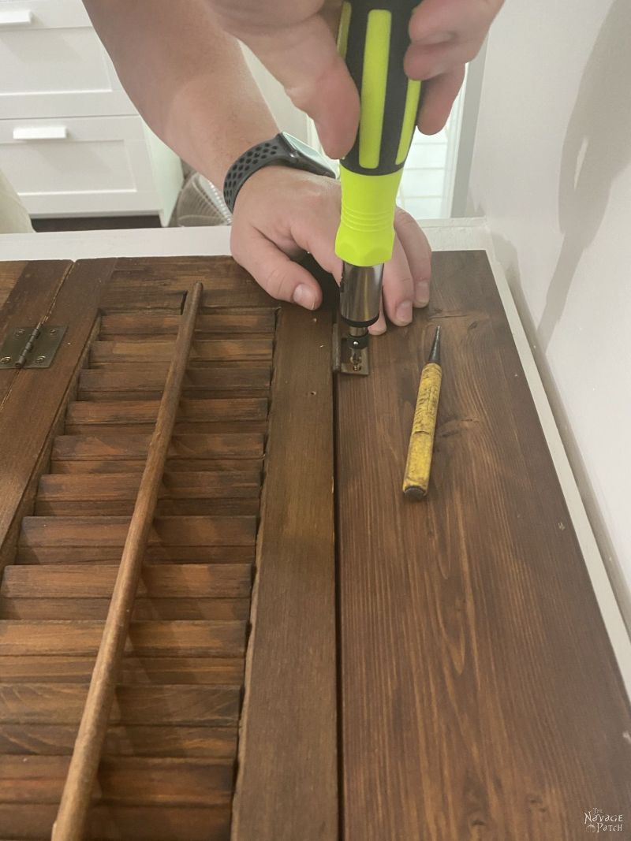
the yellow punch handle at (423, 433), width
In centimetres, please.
1.1 centimetres.
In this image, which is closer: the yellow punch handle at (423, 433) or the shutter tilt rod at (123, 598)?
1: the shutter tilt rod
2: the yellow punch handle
1
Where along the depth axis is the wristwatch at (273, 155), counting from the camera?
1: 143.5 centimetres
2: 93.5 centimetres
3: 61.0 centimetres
3
